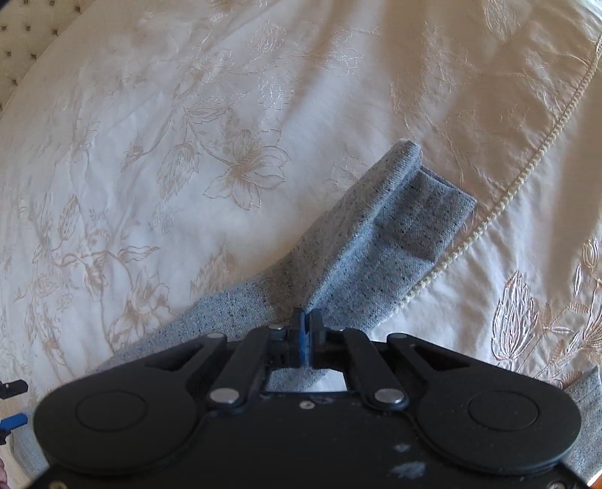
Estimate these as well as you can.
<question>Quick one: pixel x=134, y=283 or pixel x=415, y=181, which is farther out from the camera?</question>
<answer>pixel x=134, y=283</answer>
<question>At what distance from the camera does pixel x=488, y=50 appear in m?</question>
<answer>0.165 m</answer>
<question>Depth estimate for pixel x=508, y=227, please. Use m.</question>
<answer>0.158 m</answer>
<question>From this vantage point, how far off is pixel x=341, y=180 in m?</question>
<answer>0.171 m</answer>
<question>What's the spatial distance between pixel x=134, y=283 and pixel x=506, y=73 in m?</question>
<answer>0.354 m</answer>
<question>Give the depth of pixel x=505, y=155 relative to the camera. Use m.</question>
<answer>0.157 m</answer>
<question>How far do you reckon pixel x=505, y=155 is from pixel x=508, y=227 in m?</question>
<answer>0.052 m</answer>
